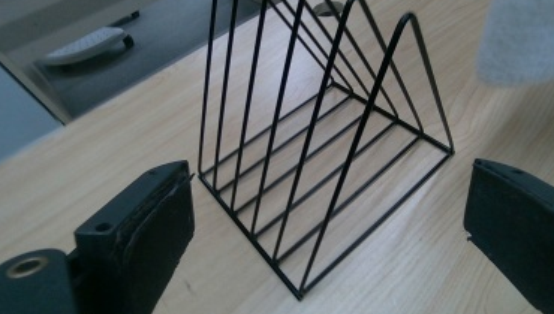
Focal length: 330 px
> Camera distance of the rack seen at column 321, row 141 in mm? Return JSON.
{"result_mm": 334}
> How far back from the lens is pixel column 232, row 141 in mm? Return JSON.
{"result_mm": 358}
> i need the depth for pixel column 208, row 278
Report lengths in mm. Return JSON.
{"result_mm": 267}
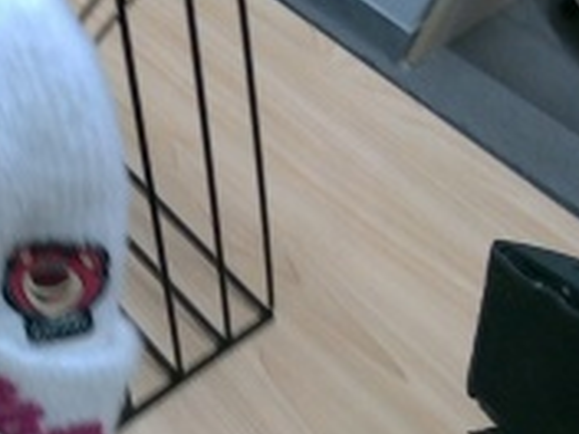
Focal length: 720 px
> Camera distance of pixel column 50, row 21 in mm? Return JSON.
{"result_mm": 188}
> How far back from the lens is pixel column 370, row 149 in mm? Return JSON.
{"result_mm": 477}
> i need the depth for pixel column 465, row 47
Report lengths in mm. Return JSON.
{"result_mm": 1705}
